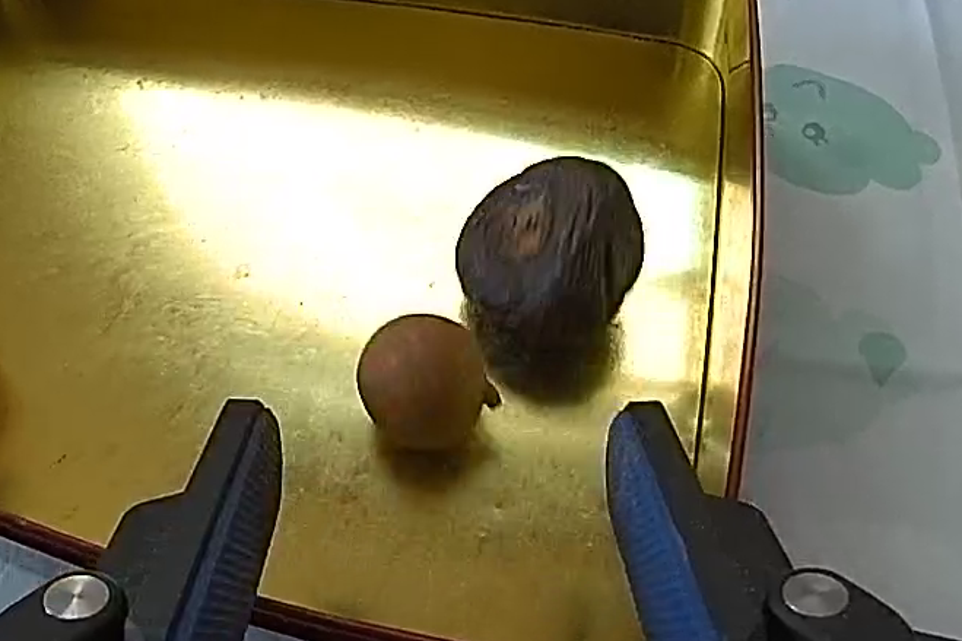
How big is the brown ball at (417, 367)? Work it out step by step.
Physical span ~ 2.8 cm
Opposite edges: (402, 315), (443, 454)
Span in pixels = sqrt((443 - 402)**2 + (454 - 315)**2) = 145 px
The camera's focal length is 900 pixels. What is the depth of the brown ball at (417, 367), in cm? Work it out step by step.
Depth = focal length * physical span / span in pixels = 900 * 2.8 / 145 = 17.4 cm
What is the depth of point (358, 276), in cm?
20.1
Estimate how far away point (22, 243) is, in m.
0.21
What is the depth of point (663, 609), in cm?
8.5
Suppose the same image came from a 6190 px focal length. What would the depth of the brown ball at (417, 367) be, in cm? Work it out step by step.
Depth = focal length * physical span / span in pixels = 6190 * 2.8 / 145 = 119.5 cm
